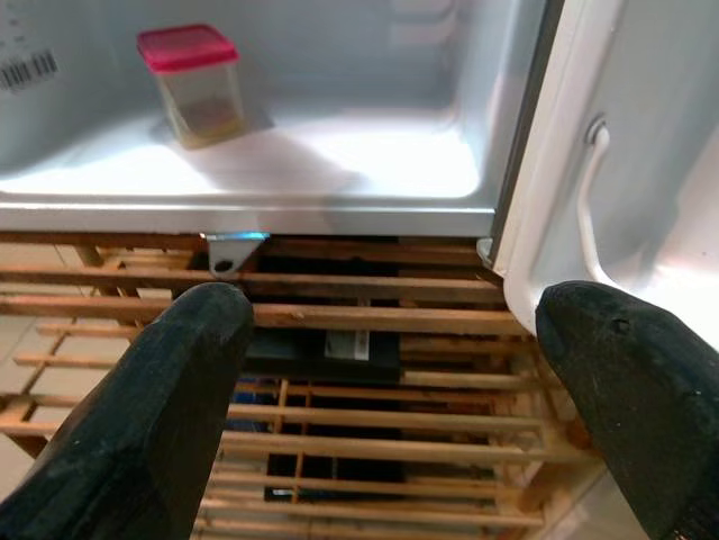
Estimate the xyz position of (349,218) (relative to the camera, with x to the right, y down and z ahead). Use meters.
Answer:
(-0.007, -0.029, 0.309)

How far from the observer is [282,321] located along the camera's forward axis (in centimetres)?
29.2

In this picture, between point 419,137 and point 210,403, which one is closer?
point 210,403

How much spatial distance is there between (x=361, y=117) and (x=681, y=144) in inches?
10.17

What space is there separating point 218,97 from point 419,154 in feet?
0.521

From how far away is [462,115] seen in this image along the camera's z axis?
0.340 m

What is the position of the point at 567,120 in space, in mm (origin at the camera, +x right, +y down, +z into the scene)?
(65, -44, 141)

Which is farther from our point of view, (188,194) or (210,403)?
(188,194)

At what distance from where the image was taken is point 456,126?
1.123 feet

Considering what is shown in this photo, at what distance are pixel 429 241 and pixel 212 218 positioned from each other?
154 mm

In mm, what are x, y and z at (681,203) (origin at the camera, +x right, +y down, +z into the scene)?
(120, -21, 168)

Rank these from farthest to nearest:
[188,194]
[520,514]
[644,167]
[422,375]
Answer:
[520,514], [422,375], [188,194], [644,167]

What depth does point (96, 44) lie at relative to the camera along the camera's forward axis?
15.79 inches

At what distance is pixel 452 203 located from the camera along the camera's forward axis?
0.965ft

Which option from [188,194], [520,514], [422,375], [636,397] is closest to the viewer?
[636,397]

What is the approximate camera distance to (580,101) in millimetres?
138

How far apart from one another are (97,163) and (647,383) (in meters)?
0.363

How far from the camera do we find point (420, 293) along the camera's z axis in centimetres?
30.4

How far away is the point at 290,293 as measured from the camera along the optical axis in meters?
0.312

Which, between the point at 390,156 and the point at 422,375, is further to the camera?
the point at 422,375

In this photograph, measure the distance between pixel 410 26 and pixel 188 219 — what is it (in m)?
0.265

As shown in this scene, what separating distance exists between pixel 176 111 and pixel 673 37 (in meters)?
0.307

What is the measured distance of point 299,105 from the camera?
0.396 metres
